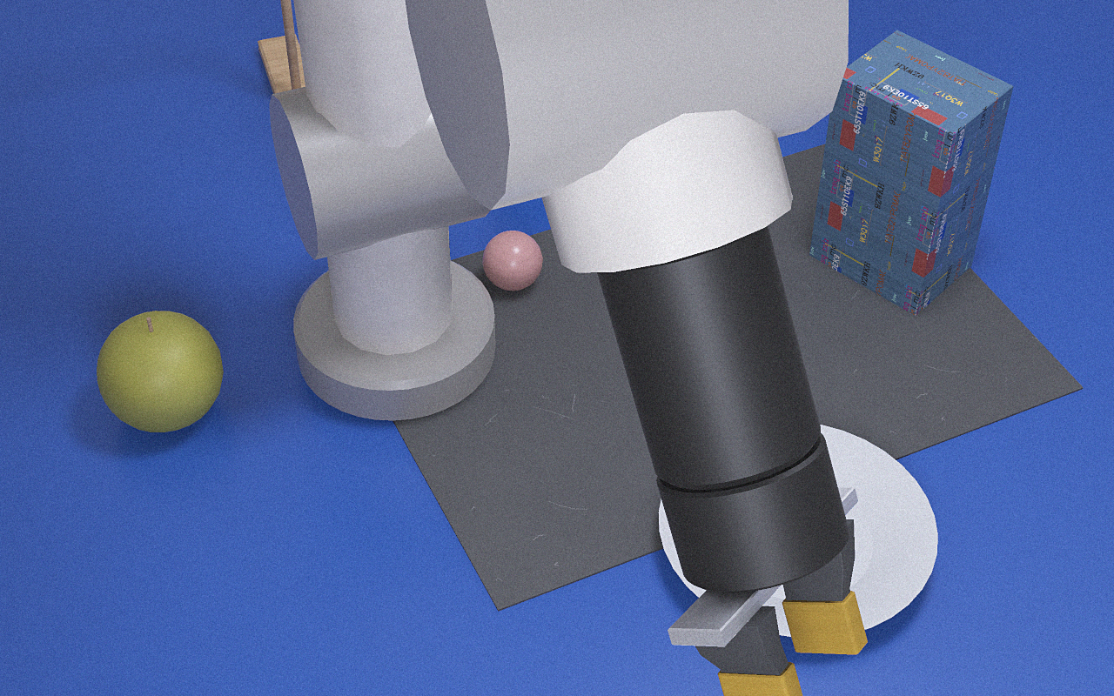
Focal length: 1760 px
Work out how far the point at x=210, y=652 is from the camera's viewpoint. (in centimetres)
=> The distance between the lens and the point at x=210, y=652 is 97.3 centimetres.
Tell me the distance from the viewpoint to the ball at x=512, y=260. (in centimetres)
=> The distance from the camera to the ball at x=512, y=260 is 114.8 centimetres.
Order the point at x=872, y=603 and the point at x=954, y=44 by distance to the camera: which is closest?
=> Depth-wise, of the point at x=872, y=603 and the point at x=954, y=44, the nearer is the point at x=872, y=603.
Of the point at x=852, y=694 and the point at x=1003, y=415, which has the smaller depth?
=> Measured from the camera, the closer of the point at x=852, y=694 and the point at x=1003, y=415 is the point at x=852, y=694.
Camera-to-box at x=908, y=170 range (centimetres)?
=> Looking through the camera, the box at x=908, y=170 is about 109.5 centimetres away.
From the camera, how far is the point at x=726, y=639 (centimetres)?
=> The point at x=726, y=639 appears at a camera distance of 53.5 centimetres.
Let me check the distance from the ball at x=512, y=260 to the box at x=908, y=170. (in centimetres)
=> Measured point to point, the ball at x=512, y=260 and the box at x=908, y=170 are 25.9 centimetres apart.
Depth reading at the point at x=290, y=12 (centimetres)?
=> The distance from the camera to the point at x=290, y=12 comes out to 125.4 centimetres.
